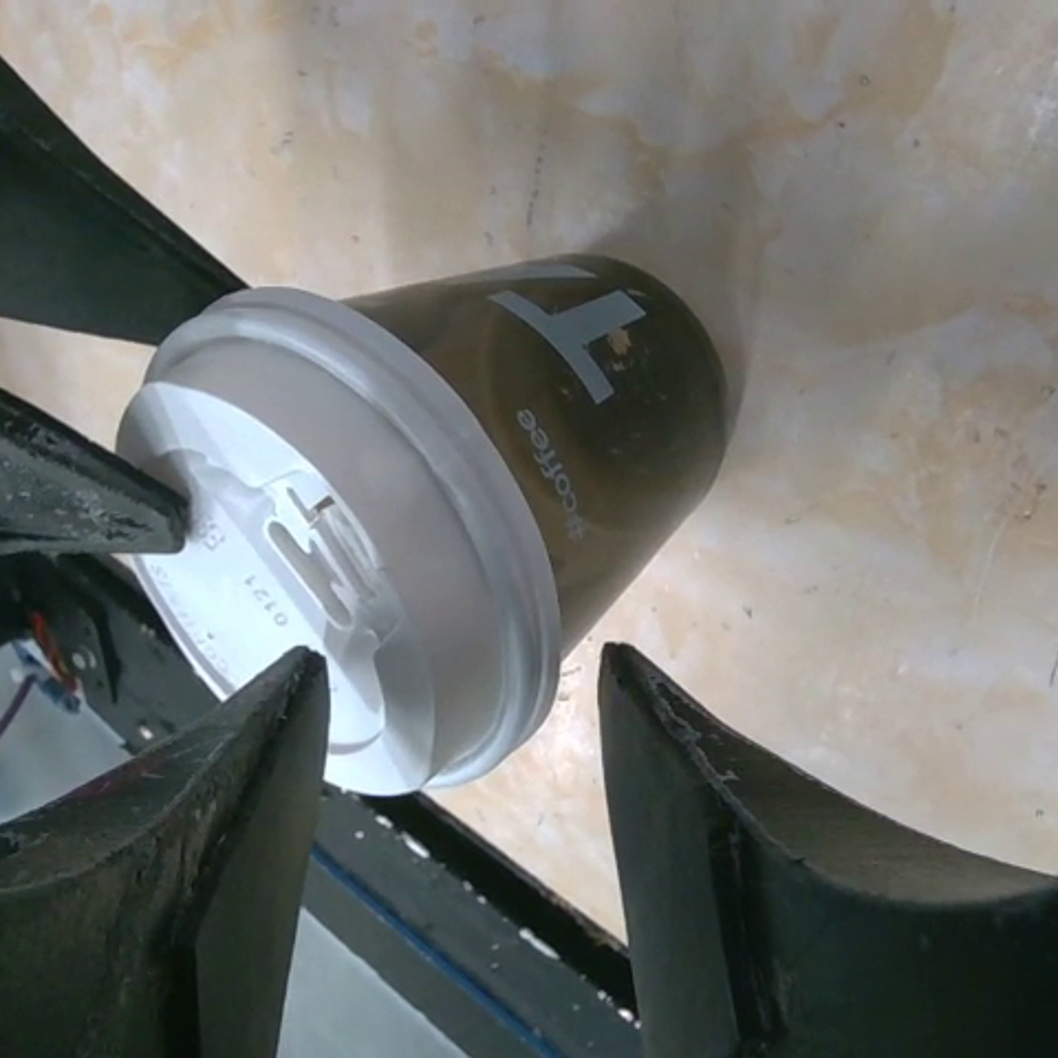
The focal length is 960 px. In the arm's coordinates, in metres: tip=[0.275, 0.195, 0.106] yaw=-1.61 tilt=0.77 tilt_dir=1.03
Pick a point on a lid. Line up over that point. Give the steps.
Lid: at (360, 556)
Spot straight below the gripper: (462, 666)
Gap right in the picture ≈ -0.004 m
Gap up in the picture ≈ 0.026 m
Picture right, in the arm's axes = (cos(yaw), sin(yaw)) = (cos(-1.61), sin(-1.61)) = (-0.039, -0.999)
Picture up, in the arm's axes = (-sin(yaw), cos(yaw)) = (0.999, -0.039)
Move = gap right * picture right + gap up * picture up = -0.004 * (-0.039, -0.999) + 0.026 * (0.999, -0.039) = (0.026, 0.003) m
Target = tip + move = (0.275, 0.195) + (0.026, 0.003) = (0.301, 0.198) m
Distance to move = sqrt(0.026^2 + 0.003^2) = 0.026 m
Lined up to begin with (within 0.02 m)? 0.026 >= 0.02, so no
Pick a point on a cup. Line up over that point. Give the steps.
Cup: at (437, 441)
Spot straight below the gripper: (462, 666)
Gap right in the picture ≈ -0.002 m
Gap up in the picture ≈ 0.039 m
Picture right, in the arm's axes = (cos(yaw), sin(yaw)) = (cos(-1.61), sin(-1.61)) = (-0.039, -0.999)
Picture up, in the arm's axes = (-sin(yaw), cos(yaw)) = (0.999, -0.039)
Move = gap right * picture right + gap up * picture up = -0.002 * (-0.039, -0.999) + 0.039 * (0.999, -0.039) = (0.039, 0.000) m
Target = tip + move = (0.275, 0.195) + (0.039, 0.000) = (0.314, 0.195) m
Distance to move = sqrt(0.039^2 + 0.000^2) = 0.039 m
Lined up to begin with (within 0.02 m)? 0.039 >= 0.02, so no
